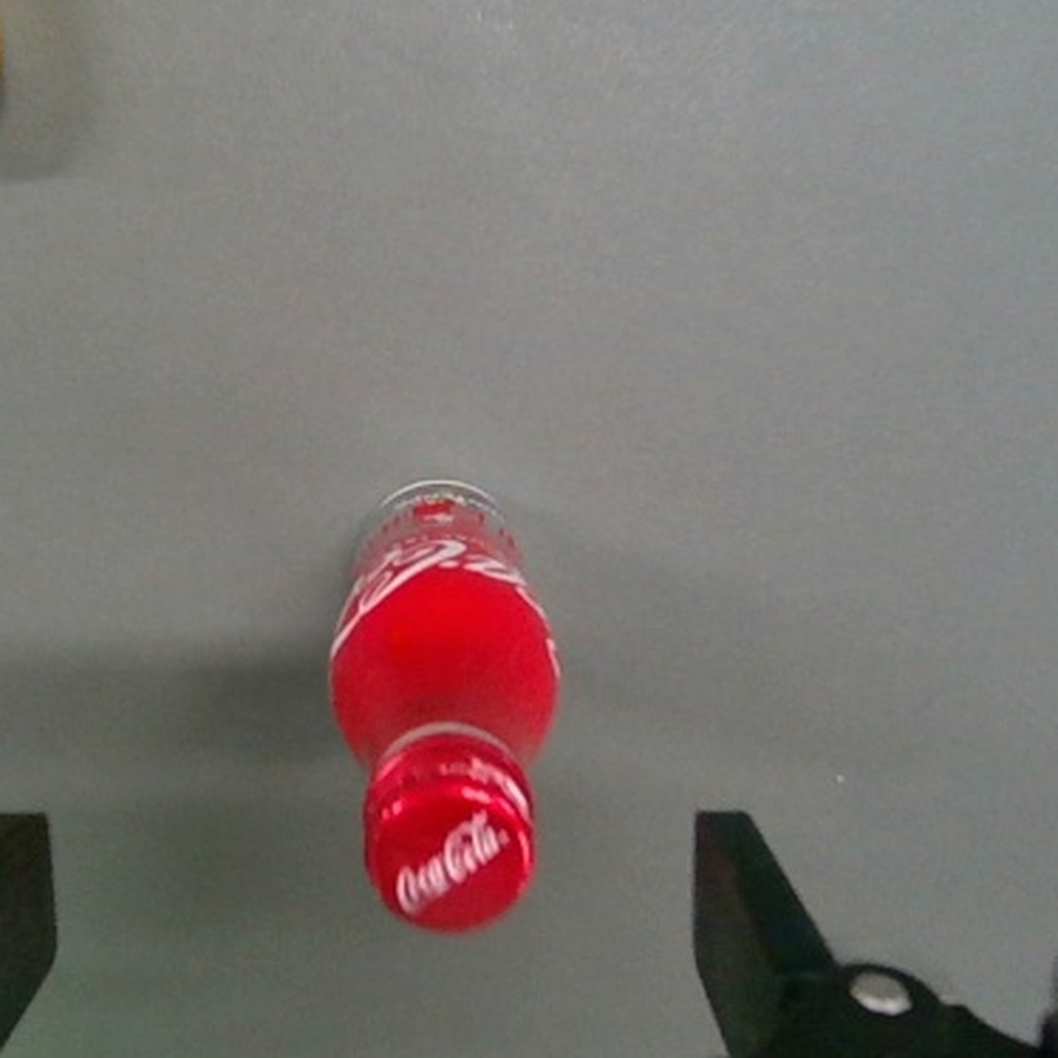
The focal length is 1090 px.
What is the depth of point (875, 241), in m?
0.334
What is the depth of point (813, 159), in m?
0.330
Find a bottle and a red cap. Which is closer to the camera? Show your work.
Bottle: at (445, 669), depth ≈ 20.0 cm
Red cap: at (451, 827), depth ≈ 16.2 cm
Depths: 16.2 < 20.0
Closer: red cap
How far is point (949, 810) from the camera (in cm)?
36.6
